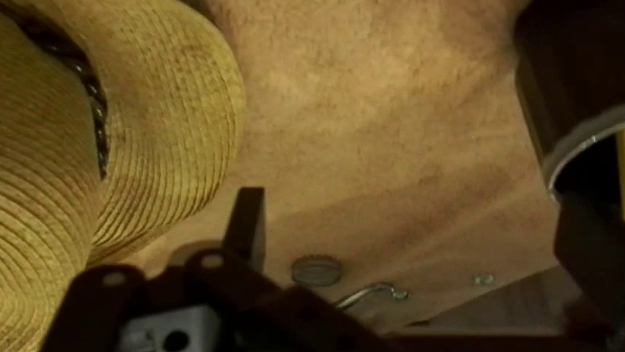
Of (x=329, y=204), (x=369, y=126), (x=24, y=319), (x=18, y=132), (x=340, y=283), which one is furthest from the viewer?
(x=340, y=283)

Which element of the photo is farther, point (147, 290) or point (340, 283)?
point (340, 283)

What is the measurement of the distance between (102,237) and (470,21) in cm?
24.7

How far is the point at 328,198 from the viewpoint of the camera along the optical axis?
38.6 cm

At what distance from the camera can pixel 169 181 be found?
30.3 cm

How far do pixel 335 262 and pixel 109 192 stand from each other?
21.2 cm

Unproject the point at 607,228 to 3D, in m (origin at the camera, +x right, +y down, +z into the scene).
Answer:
(0.072, 0.013, 0.135)

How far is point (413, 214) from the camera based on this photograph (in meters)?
0.407

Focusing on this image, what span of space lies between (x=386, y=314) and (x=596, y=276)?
44.6 cm

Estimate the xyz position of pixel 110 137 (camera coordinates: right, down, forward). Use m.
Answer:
(-0.112, -0.021, 0.299)

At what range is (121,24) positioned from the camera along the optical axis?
0.237 meters

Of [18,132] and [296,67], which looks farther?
[296,67]

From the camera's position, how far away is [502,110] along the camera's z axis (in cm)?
31.2

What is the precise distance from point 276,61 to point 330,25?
1.39 inches

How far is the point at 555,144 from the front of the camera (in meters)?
0.211

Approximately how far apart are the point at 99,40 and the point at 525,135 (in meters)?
0.246

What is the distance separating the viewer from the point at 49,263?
221 mm

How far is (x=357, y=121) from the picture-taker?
12.49 inches

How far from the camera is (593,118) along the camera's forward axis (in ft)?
0.649

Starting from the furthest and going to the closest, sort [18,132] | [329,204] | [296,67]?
[329,204]
[296,67]
[18,132]

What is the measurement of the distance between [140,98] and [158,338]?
17.9 centimetres

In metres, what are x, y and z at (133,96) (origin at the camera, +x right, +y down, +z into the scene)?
(-0.089, -0.040, 0.269)

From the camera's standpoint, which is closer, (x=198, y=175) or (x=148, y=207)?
(x=198, y=175)
